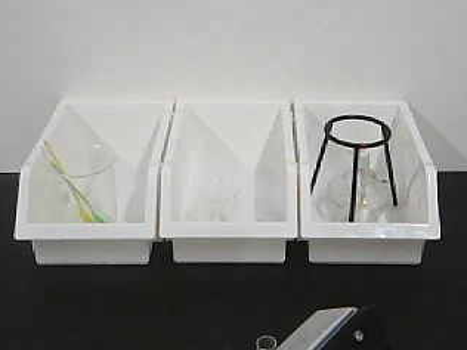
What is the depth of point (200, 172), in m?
1.02
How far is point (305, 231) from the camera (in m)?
0.81
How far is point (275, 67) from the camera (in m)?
0.97
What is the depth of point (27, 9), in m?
0.94
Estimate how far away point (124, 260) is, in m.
0.84
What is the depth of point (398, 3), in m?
0.94
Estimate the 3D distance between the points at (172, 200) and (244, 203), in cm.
16.1
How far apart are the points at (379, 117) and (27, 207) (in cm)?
46.5
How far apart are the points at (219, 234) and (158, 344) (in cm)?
13.6
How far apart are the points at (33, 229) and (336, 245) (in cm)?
34.0
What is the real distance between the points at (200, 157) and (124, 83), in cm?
14.7
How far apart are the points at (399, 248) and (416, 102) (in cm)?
24.0
